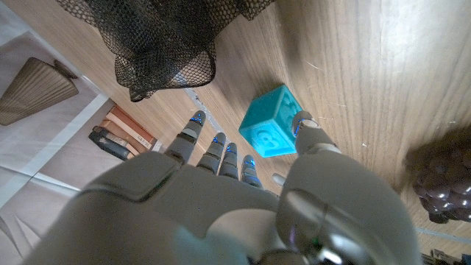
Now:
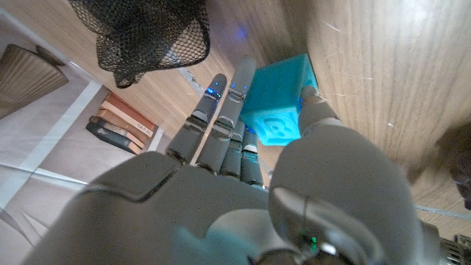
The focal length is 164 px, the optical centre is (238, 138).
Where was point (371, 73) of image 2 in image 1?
[344, 102]
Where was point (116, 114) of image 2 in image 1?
[119, 125]
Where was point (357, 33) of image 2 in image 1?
[331, 71]
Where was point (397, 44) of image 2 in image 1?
[361, 81]
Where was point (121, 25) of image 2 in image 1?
[142, 51]
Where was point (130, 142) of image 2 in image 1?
[129, 153]
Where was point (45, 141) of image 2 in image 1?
[48, 147]
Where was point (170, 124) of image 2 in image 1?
[169, 137]
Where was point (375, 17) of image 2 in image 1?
[343, 61]
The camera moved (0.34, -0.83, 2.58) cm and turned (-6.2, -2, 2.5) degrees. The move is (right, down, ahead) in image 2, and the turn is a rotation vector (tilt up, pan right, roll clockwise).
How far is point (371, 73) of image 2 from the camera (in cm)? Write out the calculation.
In image 1: (344, 102)
Lens distortion: small, but non-square pixels can throw off triangulation
Depth ≈ 14.3 cm
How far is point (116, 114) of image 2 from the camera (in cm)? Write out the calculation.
In image 1: (119, 125)
Lens distortion: small
Corrected for the turn = (119, 125) rotated by (6.2, 2, -2.5) degrees = (125, 113)
Shift in x = 125 - 116 = 9 px, too small to triangulate
Depth ≈ 38.2 cm
